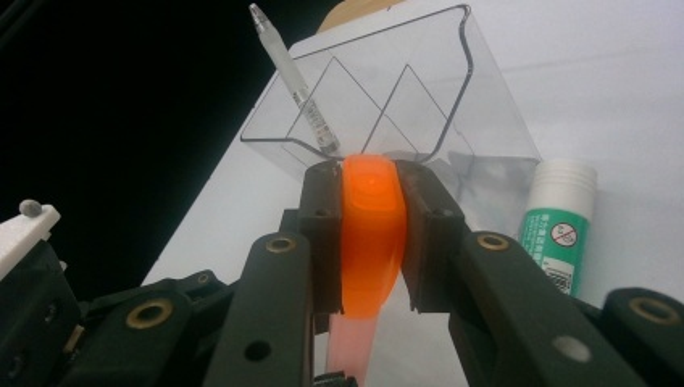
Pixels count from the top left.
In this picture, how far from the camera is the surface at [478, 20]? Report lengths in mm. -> 286 mm
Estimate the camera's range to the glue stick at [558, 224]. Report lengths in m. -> 0.142 m
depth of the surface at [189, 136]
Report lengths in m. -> 1.066 m
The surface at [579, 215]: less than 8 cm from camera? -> no
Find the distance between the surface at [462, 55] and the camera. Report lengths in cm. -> 14.9 cm
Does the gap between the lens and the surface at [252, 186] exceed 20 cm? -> yes
